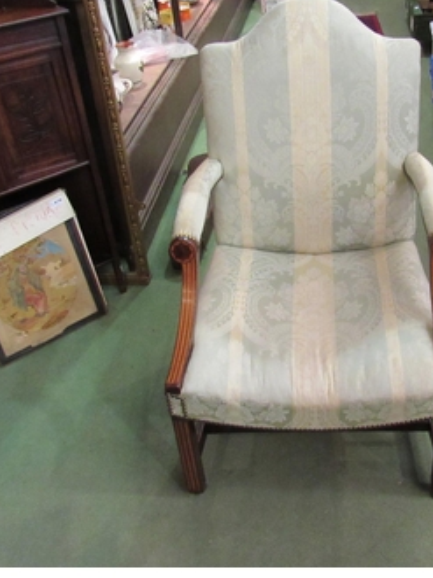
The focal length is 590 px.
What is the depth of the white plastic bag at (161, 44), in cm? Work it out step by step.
Edges: (140, 60), (197, 49)
Real span ~ 27.4 cm
Span in pixels = sqrt((197 - 140)**2 + (60 - 49)**2) = 58 px
Distance = focal length * real span / span in pixels = 590 * 27.4 / 58 = 278.7 cm
